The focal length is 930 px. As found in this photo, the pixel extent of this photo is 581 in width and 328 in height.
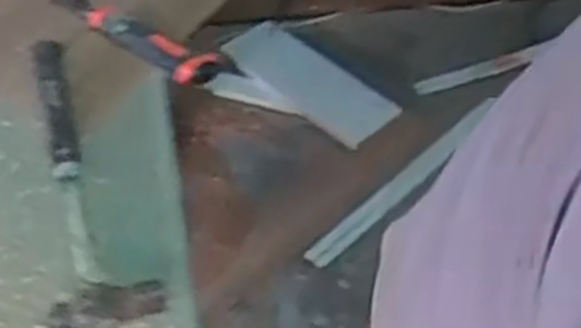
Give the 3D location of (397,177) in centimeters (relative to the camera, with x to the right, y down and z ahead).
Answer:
(21.1, 2.6, 193.2)

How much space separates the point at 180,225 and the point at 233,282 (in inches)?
37.14

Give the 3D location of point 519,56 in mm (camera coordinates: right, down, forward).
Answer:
(524, -251, 2244)

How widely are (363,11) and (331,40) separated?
0.376 ft

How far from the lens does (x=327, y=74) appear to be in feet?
6.838

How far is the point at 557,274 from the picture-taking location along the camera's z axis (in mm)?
255

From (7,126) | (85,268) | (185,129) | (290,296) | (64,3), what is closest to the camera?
(85,268)

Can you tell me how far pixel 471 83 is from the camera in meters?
2.135

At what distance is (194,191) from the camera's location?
1.780 m

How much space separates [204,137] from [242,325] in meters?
0.421

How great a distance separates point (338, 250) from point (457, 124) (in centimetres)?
48.3

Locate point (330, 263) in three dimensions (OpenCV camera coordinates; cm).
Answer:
(7.1, 18.4, 177.1)

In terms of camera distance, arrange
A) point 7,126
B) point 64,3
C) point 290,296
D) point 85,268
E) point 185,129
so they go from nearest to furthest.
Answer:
point 85,268
point 7,126
point 64,3
point 290,296
point 185,129

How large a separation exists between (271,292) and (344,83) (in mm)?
576

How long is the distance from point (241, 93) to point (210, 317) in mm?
573

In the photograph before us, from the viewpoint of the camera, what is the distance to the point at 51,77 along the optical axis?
83.5 centimetres

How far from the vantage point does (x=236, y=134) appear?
6.291 ft

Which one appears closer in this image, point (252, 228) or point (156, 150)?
point (156, 150)

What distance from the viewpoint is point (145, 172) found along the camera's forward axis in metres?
0.814

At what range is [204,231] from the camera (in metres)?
1.742

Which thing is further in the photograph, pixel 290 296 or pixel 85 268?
pixel 290 296

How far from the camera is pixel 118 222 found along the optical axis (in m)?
0.757

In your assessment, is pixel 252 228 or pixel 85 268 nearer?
pixel 85 268
